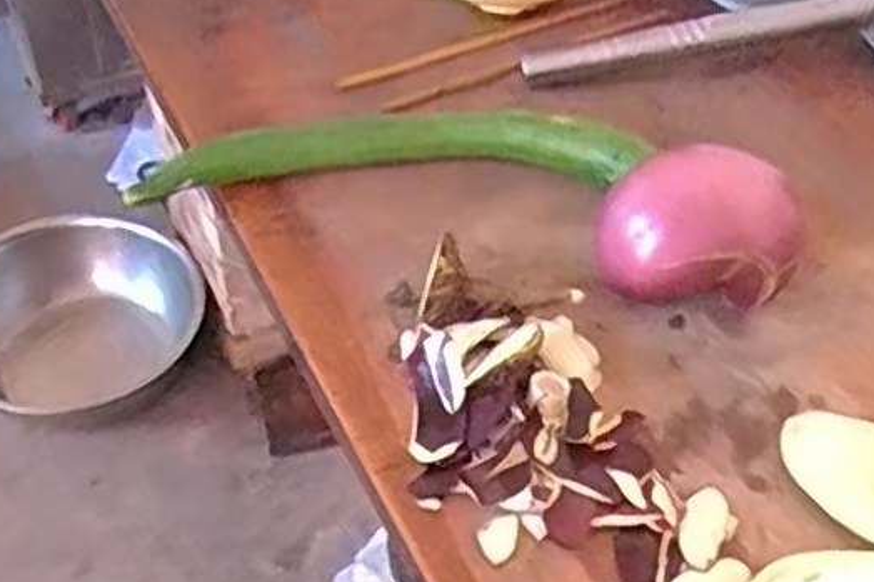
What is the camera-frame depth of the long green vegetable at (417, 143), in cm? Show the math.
Edge pixels: (150, 170), (650, 150)
Real size across the line of sight: about 30.8 cm
Size in pixels = sqrt((650 - 150)^2 + (170 - 150)^2) = 500 px
Focal length: about 1070 px
Depth = focal length * real size / size in pixels = 1070 * 30.8 / 500 = 65.9 cm
